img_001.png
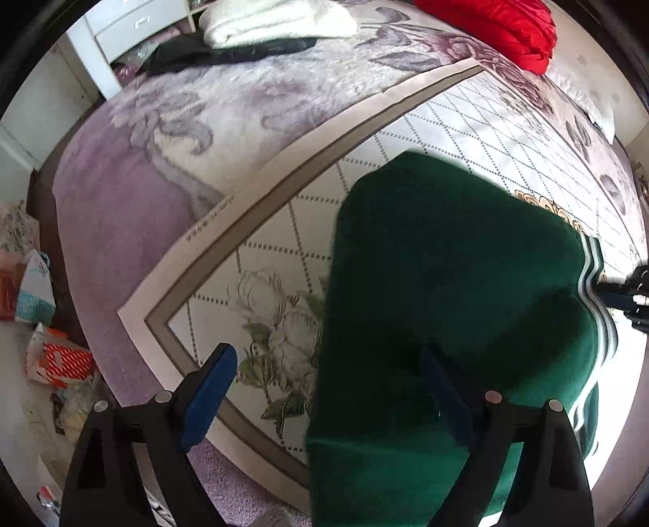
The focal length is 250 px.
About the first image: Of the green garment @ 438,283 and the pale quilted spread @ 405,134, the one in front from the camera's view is the green garment.
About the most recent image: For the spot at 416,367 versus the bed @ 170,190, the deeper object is the bed @ 170,190.
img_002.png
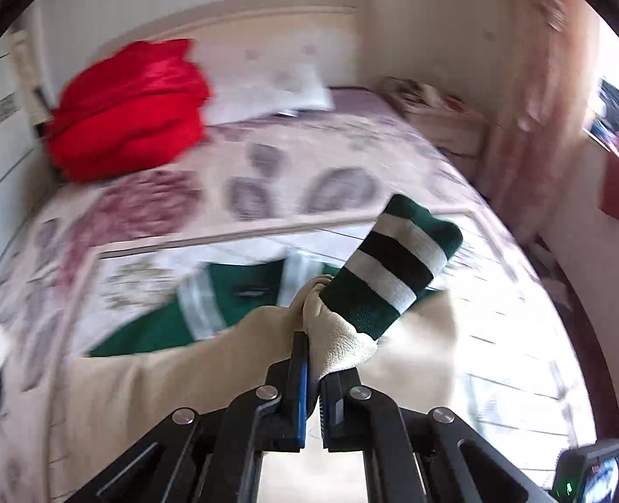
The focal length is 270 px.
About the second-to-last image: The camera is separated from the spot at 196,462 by 15.2 centimetres.
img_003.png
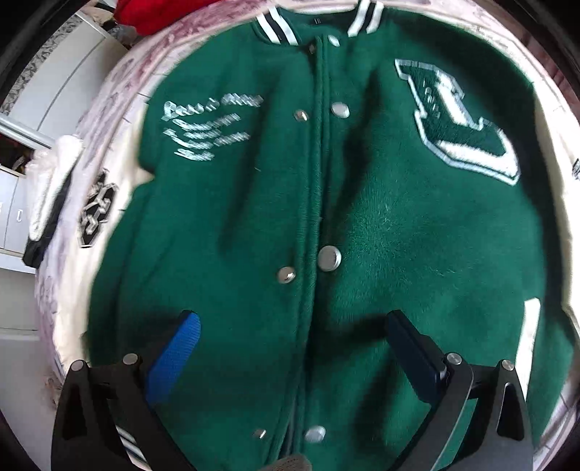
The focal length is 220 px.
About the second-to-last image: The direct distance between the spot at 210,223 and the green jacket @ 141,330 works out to 24.0 centimetres.
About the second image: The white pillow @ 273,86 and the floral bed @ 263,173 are 57.6 centimetres apart.
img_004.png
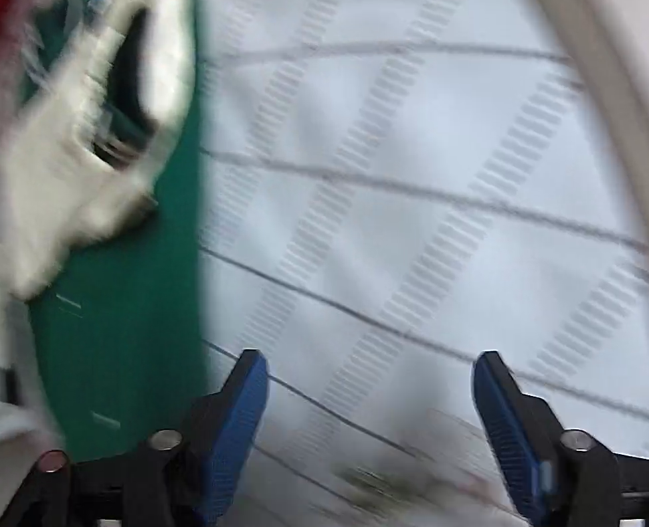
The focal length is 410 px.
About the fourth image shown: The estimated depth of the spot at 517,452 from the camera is 7.4 centimetres.
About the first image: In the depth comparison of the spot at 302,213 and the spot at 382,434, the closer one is the spot at 382,434.
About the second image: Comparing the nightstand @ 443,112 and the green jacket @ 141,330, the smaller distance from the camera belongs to the green jacket.
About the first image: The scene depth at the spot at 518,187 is 24.2 centimetres.
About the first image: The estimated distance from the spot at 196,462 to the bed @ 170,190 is 27.5 centimetres.
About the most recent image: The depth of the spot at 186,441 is 7.8 centimetres.
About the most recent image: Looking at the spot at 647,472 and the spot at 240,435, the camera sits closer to the spot at 647,472.
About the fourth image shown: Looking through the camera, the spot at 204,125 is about 22.9 centimetres away.
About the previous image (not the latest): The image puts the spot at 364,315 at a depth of 12.0 centimetres.
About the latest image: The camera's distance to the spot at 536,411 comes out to 8.2 centimetres.
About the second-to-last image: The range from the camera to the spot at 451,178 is 12.6 centimetres.
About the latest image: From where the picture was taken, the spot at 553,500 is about 6.0 centimetres away.
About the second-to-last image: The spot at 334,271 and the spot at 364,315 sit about 3.2 centimetres from each other.
